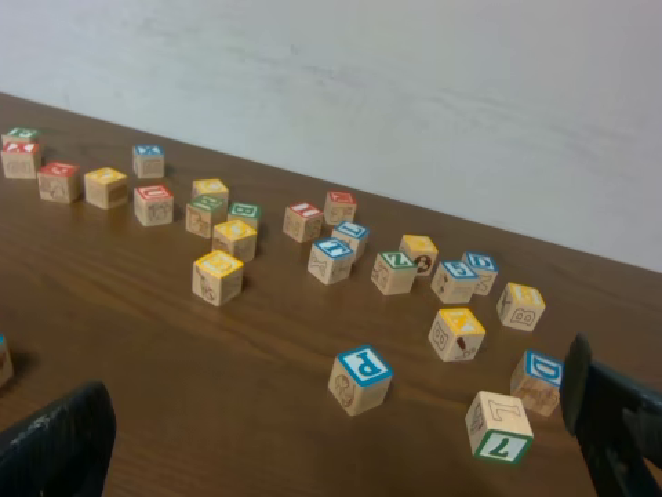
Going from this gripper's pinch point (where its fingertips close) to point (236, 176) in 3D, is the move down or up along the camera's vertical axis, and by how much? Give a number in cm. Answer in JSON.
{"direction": "up", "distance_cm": 12.8}

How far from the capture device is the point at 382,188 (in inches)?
24.22

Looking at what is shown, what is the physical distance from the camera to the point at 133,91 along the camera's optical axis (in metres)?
0.631

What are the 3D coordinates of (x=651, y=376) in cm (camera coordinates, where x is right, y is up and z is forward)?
(28.9, -11.5, 40.1)

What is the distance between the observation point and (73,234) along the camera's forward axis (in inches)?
15.95

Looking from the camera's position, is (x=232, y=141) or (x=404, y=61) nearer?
(x=404, y=61)

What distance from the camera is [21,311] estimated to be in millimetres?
317

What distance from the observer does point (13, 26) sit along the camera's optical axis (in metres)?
0.627

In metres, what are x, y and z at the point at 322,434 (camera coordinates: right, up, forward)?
(-0.006, -0.117, 0.282)

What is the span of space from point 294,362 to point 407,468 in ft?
0.346

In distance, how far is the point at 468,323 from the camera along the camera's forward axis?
1.176 ft

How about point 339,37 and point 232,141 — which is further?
point 232,141

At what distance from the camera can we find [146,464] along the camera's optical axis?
24.3cm

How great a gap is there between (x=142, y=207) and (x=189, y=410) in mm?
227

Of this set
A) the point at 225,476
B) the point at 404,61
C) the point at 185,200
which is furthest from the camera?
the point at 404,61

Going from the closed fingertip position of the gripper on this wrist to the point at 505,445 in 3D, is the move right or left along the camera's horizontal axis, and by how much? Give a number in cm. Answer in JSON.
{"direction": "right", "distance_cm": 11.0}

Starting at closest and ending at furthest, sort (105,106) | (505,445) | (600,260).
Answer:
(505,445)
(600,260)
(105,106)

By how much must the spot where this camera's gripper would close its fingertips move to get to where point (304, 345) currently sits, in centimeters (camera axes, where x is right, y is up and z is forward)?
(-2.0, -4.1, 25.1)

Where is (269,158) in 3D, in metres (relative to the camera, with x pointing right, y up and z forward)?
(-0.087, 0.128, 0.632)

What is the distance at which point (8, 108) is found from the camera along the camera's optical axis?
62.4 centimetres

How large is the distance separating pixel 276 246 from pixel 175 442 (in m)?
0.233

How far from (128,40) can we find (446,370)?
0.579m

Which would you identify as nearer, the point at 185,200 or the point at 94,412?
the point at 94,412

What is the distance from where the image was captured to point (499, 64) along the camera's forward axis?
51.3cm

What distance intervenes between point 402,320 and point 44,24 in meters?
0.634

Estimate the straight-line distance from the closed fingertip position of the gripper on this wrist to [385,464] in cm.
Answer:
20.6

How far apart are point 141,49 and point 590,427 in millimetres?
672
